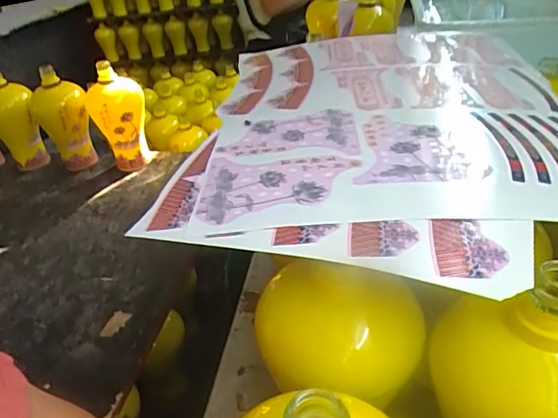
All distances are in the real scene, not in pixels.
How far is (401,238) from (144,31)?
1718 millimetres

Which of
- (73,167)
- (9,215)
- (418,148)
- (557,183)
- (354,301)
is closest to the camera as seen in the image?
(354,301)

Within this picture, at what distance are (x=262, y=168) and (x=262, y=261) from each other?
9.93 inches

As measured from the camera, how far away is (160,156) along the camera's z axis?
98.5 cm

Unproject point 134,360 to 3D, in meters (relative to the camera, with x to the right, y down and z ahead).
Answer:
(-0.178, 0.187, 0.589)

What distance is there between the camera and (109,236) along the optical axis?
31.93 inches

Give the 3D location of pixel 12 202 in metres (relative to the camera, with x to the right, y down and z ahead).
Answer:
(-0.500, -0.013, 0.888)

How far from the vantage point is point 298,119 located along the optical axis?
1.419 feet

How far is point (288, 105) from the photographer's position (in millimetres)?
456

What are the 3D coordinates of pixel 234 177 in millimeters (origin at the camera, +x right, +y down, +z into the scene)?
(-33, -24, 360)

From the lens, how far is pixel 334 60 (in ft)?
1.926

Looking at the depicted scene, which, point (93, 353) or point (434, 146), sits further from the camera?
point (93, 353)

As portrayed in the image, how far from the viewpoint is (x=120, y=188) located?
89.4 cm

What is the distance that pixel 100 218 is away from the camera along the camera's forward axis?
83.7 centimetres

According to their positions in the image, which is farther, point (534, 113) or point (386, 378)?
point (534, 113)

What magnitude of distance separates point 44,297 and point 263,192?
49.0 centimetres

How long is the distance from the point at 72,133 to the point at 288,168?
678mm

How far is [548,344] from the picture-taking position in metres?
0.256

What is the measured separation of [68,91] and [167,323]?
45.1cm

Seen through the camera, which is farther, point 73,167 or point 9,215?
point 73,167

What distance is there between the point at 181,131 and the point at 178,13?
78.7cm

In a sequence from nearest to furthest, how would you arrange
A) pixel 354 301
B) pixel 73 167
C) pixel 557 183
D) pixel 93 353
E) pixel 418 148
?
pixel 354 301
pixel 557 183
pixel 418 148
pixel 93 353
pixel 73 167

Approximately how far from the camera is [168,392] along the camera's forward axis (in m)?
0.800
